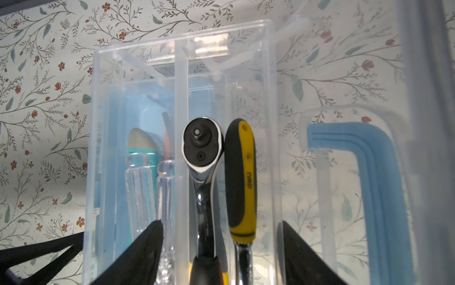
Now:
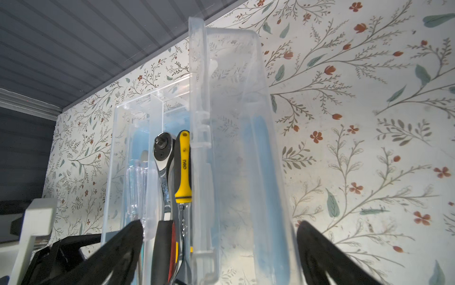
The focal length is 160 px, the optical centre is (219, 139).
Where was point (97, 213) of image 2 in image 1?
[36, 194]
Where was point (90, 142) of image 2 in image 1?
[15, 89]
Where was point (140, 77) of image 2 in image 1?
[106, 6]
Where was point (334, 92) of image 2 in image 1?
[368, 92]
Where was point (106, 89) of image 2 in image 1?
[41, 9]
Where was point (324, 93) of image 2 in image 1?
[357, 91]
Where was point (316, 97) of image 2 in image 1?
[349, 93]
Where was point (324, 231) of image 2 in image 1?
[335, 234]
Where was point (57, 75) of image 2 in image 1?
out of view
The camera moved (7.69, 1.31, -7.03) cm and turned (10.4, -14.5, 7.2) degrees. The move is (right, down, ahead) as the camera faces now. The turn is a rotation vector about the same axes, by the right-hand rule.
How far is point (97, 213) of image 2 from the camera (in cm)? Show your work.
Same point in image 1: (36, 194)
Lens distortion: small, but non-square pixels can throw off triangulation
Depth by eye ≈ 42.9 cm
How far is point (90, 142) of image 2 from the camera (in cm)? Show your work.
Same point in image 1: (15, 89)
Lens distortion: small
Without the rotation = (15, 89) rotated by (-10.4, 14.5, -7.2) degrees = (98, 144)
Shift in x = 98 − 90 = 8 px, too small to triangulate
Depth by eye ≈ 52.0 cm
